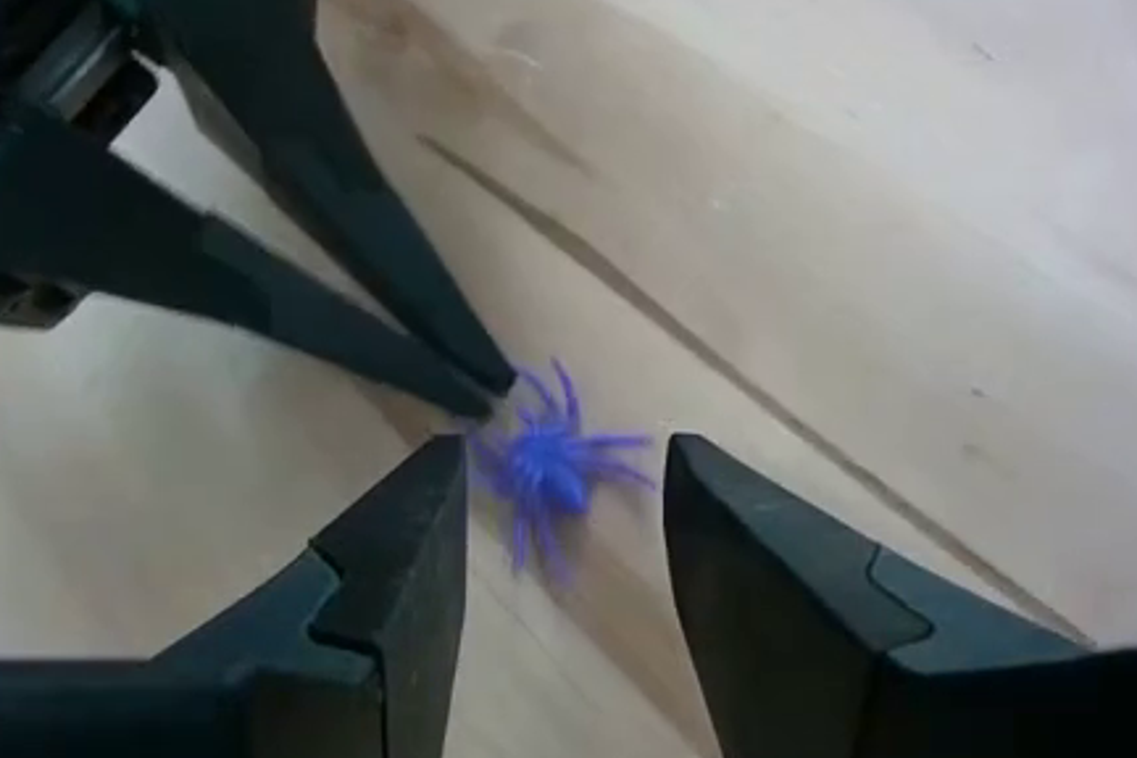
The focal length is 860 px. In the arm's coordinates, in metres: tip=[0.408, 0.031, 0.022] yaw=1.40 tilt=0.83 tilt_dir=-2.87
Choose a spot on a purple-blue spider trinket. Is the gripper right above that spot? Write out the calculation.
Purple-blue spider trinket: pixel (548, 467)
Spot straight below the gripper: (648, 518)
Gap right in the picture ≈ -0.017 m
Gap up in the picture ≈ 0.009 m
Picture right, in the arm's axes = (cos(yaw), sin(yaw)) = (cos(1.40), sin(1.40)) = (0.170, 0.985)
Picture up, in the arm's axes = (-sin(yaw), cos(yaw)) = (-0.985, 0.170)
Move = gap right * picture right + gap up * picture up = -0.017 * (0.170, 0.985) + 0.009 * (-0.985, 0.170) = (-0.012, -0.015) m
New position = tip + move = (0.408, 0.031) + (-0.012, -0.015) = (0.396, 0.016) m
Distance to move = sqrt((-0.012)^2 + (-0.015)^2) = 0.019 m
Lined up (within 0.02 m)? 0.019 < 0.02, so yes
